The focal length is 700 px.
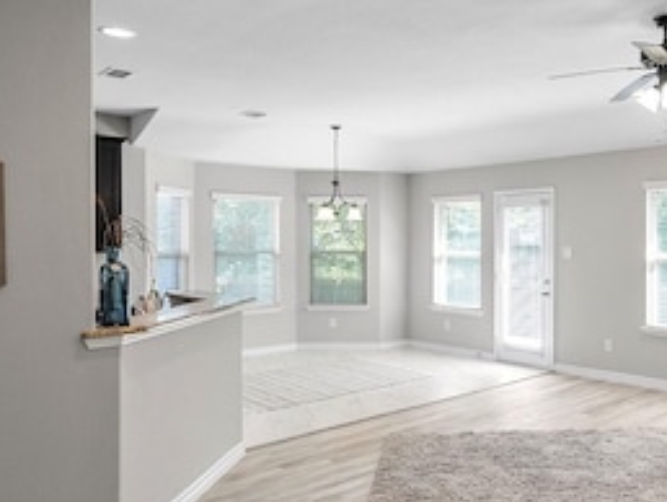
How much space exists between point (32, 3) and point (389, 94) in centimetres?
292

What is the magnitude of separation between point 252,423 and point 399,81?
2940 mm

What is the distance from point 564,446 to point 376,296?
4.78m

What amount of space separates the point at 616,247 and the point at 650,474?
311 cm

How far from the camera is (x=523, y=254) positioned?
788cm

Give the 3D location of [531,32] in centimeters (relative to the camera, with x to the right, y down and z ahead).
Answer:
(112, -123, 371)

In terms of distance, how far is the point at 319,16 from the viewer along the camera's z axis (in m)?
3.74

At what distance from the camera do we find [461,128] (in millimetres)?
6994

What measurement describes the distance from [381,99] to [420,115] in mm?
742

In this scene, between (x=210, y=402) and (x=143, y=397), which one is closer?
(x=143, y=397)

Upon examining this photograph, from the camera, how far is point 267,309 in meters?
9.18

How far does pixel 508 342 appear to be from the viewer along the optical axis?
318 inches

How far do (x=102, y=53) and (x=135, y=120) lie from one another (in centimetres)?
232

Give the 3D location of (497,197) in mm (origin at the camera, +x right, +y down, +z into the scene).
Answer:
(2007, -637, 8058)

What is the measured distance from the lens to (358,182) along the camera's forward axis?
9294mm

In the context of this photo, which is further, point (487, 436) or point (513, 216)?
point (513, 216)

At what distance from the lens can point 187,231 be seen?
28.4 ft

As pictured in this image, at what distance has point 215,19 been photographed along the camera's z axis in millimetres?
3945

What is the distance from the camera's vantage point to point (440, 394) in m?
6.59

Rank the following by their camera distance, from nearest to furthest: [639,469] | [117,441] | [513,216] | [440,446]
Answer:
[117,441], [639,469], [440,446], [513,216]

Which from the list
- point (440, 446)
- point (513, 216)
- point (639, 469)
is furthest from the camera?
point (513, 216)

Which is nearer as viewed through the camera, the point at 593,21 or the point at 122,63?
the point at 593,21

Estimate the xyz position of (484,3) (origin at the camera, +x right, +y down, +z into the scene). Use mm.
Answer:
(763, -1222, 3314)
